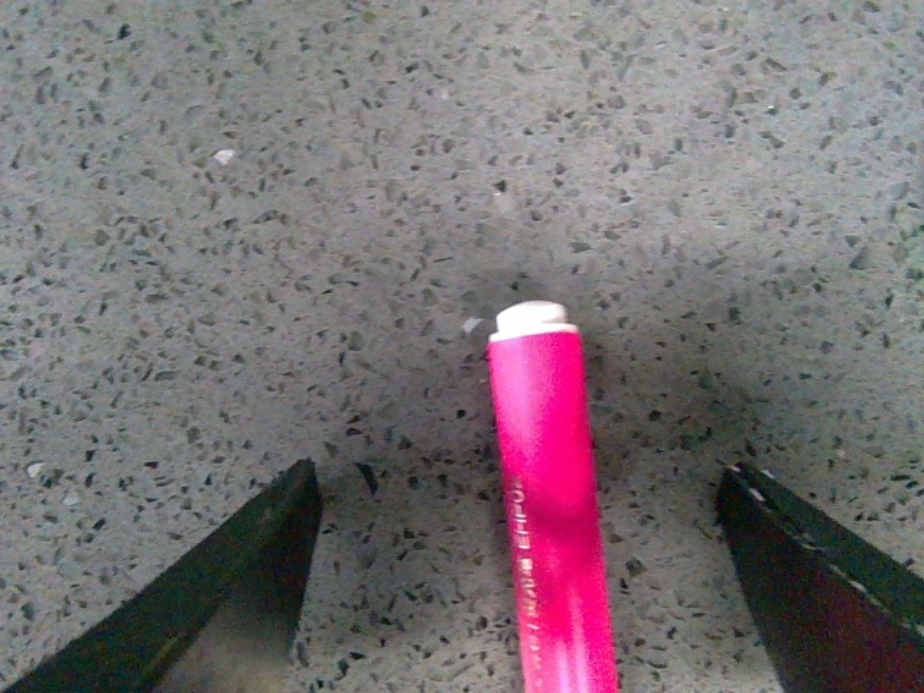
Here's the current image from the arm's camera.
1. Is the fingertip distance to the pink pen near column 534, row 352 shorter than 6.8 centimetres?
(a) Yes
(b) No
a
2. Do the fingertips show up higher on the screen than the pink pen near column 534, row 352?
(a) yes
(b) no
b
